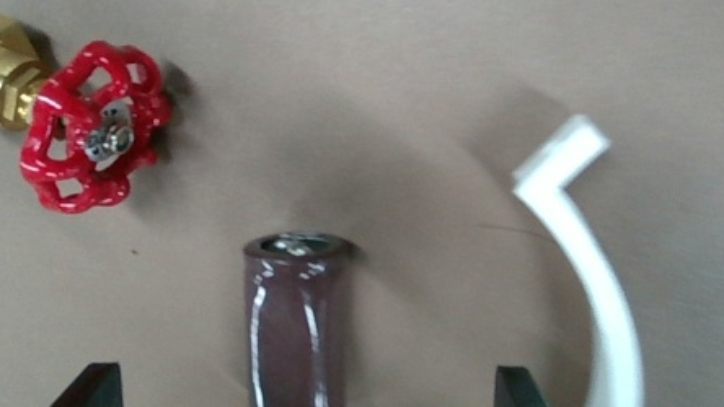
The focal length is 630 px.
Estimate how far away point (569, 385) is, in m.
0.192
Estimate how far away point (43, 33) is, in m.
0.208
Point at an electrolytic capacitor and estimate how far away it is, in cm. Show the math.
Pixel: (295, 344)
Endpoints: (248, 344), (348, 344)
Span in pixels = 348 − 248 = 100 px
True span ≈ 3.1 cm
Distance from the camera = focal length × true span / span in pixels = 630 × 3.1 / 100 = 19.5 cm
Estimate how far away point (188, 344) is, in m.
0.215
